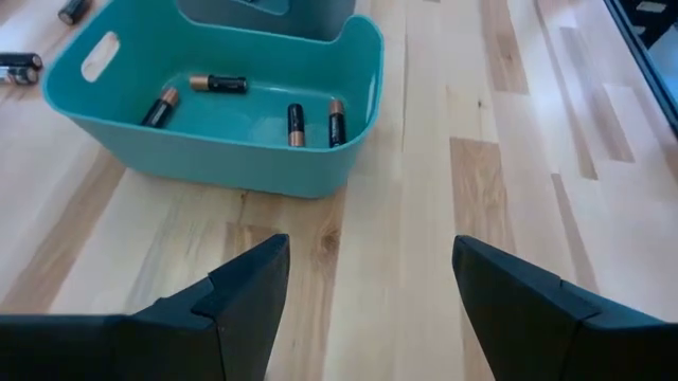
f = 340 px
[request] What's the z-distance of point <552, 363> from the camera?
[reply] 64 millimeters or so.
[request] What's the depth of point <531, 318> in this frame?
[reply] Roughly 69 millimeters.
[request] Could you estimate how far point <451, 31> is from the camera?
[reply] 400 millimeters, roughly.
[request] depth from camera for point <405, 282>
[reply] Looks like 239 millimeters.
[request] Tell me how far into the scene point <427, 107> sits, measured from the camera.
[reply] The camera is 331 millimeters from point <427, 107>.
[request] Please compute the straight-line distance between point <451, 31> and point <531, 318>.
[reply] My estimate is 405 millimeters.
